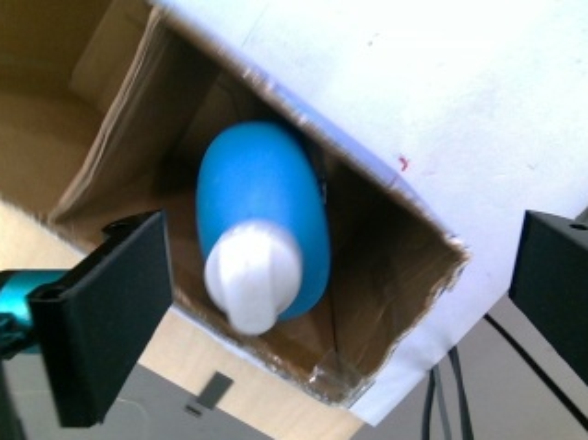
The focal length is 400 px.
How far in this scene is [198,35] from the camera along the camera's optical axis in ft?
0.468

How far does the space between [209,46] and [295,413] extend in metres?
0.379

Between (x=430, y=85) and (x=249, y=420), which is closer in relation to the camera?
(x=430, y=85)

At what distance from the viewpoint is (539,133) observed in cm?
30.3

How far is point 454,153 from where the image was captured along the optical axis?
1.020ft

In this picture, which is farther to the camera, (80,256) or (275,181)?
(80,256)

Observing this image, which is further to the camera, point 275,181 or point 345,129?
point 345,129

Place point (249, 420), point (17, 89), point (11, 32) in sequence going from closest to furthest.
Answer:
point (11, 32) < point (17, 89) < point (249, 420)

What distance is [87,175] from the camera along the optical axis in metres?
0.161

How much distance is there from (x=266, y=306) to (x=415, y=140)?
22.3 centimetres

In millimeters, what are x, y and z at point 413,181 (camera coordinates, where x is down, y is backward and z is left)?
(-31, -319, -96)

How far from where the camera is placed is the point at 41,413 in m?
1.268

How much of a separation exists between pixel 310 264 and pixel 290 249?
28 millimetres

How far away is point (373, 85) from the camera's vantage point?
0.982ft

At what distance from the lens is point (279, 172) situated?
157mm

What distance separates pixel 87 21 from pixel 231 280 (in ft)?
0.825

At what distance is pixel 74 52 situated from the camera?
290mm

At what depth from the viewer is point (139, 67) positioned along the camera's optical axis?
0.480 ft

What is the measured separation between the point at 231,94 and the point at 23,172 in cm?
15.9

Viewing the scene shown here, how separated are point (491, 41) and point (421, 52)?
5.1cm

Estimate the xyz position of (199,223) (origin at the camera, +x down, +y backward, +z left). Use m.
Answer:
(0.002, -0.167, 0.039)

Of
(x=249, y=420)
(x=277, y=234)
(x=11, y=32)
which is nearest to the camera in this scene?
(x=277, y=234)

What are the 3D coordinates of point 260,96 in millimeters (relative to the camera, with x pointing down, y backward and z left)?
(-93, -302, 25)
